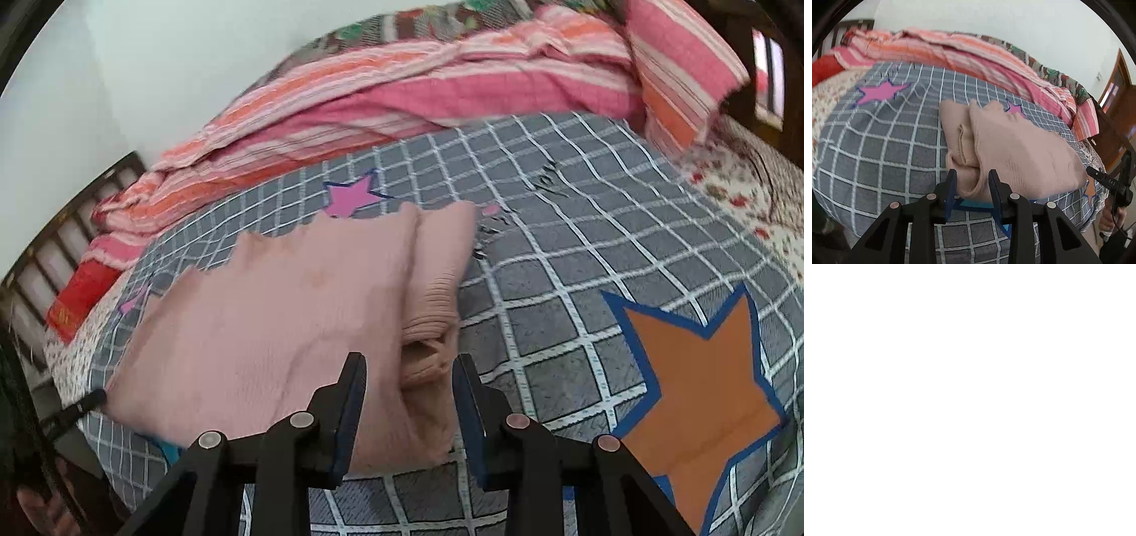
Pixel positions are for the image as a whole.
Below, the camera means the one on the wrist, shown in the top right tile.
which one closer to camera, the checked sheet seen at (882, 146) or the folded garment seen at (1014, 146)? the checked sheet
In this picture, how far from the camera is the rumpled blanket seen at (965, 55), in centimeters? 43.6 centimeters
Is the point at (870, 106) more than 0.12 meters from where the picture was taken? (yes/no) yes
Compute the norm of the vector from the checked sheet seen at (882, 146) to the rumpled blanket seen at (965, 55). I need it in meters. 0.481 meters
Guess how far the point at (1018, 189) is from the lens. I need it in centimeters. 15.2 centimeters
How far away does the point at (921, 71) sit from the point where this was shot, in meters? 0.360 meters
